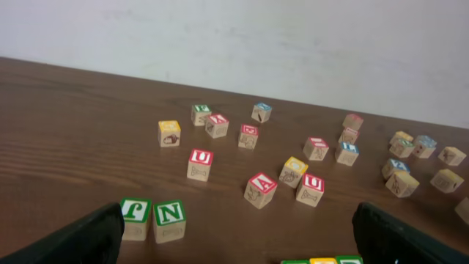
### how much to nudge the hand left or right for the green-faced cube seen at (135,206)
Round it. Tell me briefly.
Roughly 10 cm to the left for the green-faced cube seen at (135,206).

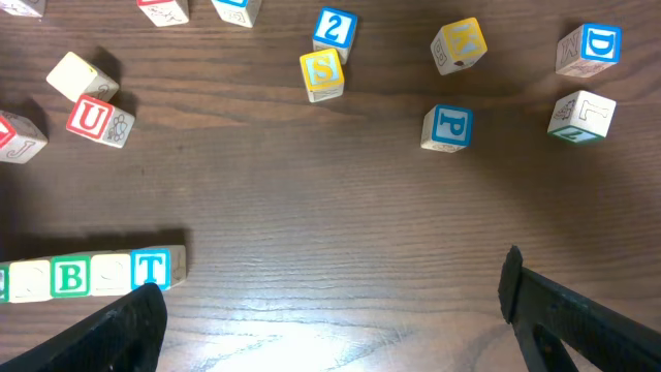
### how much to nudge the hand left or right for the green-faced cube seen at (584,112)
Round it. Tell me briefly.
Roughly 20 cm to the right for the green-faced cube seen at (584,112).

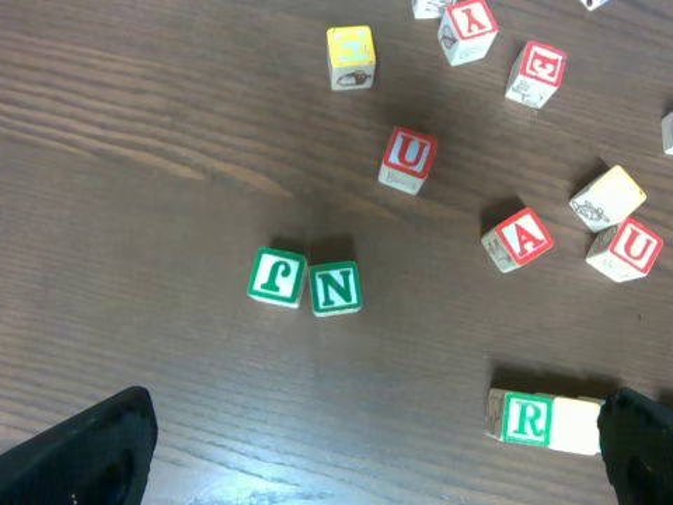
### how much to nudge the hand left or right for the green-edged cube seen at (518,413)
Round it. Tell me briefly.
Roughly 9 cm to the right for the green-edged cube seen at (518,413).

